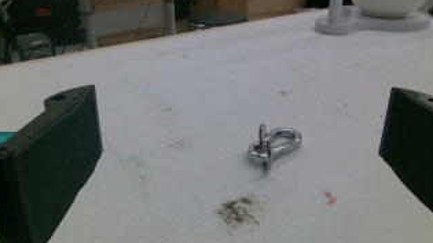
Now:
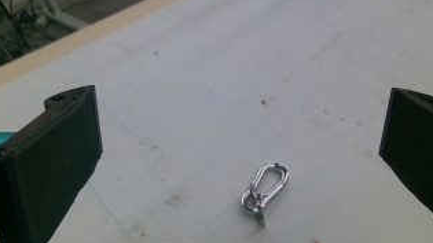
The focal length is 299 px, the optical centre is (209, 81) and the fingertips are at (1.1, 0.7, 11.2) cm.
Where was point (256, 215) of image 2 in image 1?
[262, 164]
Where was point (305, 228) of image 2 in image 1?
[316, 181]
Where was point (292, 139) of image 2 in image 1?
[308, 118]
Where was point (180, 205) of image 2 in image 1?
[184, 149]
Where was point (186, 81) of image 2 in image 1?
[209, 74]
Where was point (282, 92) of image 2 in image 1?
[302, 89]
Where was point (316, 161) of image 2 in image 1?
[333, 135]
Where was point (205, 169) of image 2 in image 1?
[215, 128]
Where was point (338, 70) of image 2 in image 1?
[361, 81]
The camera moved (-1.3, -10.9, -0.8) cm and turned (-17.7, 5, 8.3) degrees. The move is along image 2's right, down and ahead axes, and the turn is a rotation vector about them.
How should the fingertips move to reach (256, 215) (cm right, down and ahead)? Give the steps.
Same point in image 1: (262, 164)
Lens distortion: small
With the camera's turn undone = (262, 164) rotated by (17.7, -5, -8.3) degrees = (238, 63)
Disparity in y = 63 - 215 = -152 px
Pixels from centre = 63 - 81 = -18 px
Depth = (focal length × move down - pixels from centre × move ahead) / disparity = (299 × (-10.9) - (-18) × (-0.8)) / (-152) = (-3259.1 - 14.4) / (-152) = -3273.5 / (-152) = 21.5 cm
Right of the camera = (x - centre x) × depth / focal length = (256 - 209) × 21.5 / 299 = 3.4 cm
Down from the camera = (y - centre y) × depth / focal length = (215 - 81) × 21.5 / 299 = 9.6 cm
Offset = (right, down, depth) - fingertips = (3.4, 9.6, 21.5) - (1.1, 0.7, 11.2) = (2.3, 8.9, 10.3) cm
Would closing now pinch that exact spot? no
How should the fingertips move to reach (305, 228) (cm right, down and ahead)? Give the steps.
Same point in image 1: (316, 181)
Lens distortion: small
With the camera's turn undone = (316, 181) rotated by (17.7, -5, -8.3) degrees = (289, 71)
Disparity in y = 71 - 228 = -157 px
Pixels from centre = 71 - 81 = -10 px
Depth = (focal length × move down - pixels from centre × move ahead) / disparity = (299 × (-10.9) - (-10) × (-0.8)) / (-157) = (-3259.1 - 8) / (-157) = -3267.1 / (-157) = 20.8 cm
Right of the camera ≈ 6.8 cm
Down from the camera ≈ 10.4 cm
Offset = (right, down, depth) - fingertips = (6.8, 10.4, 20.8) - (1.1, 0.7, 11.2) = (5.7, 9.7, 9.6) cm
Would closing now pinch that exact spot? no
